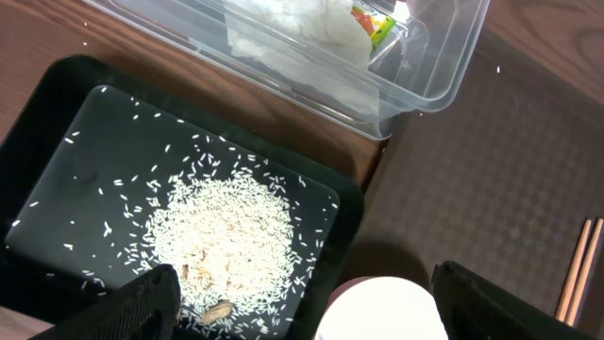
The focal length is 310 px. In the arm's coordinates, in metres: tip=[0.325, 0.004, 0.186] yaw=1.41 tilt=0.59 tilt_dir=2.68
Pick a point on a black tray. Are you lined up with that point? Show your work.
Black tray: pixel (82, 90)
Going straight down, the gripper lands at: (261, 228)
Error right in the image ≈ -0.157 m
Error up in the image ≈ 0.119 m
Image right, in the arm's axes = (cos(yaw), sin(yaw)) = (cos(1.41), sin(1.41)) = (0.160, 0.987)
Image up, in the arm's axes = (-sin(yaw), cos(yaw)) = (-0.987, 0.160)
Move = error right × image right + error up × image up = -0.157 × (0.160, 0.987) + 0.119 × (-0.987, 0.160) = (-0.143, -0.136) m
New position = tip + move = (0.325, 0.004) + (-0.143, -0.136) = (0.182, -0.132) m
Length of the move = √((-0.143)² + (-0.136)²) = 0.197 m
Lined up (within 0.02 m)? 0.197 ≥ 0.02, so no
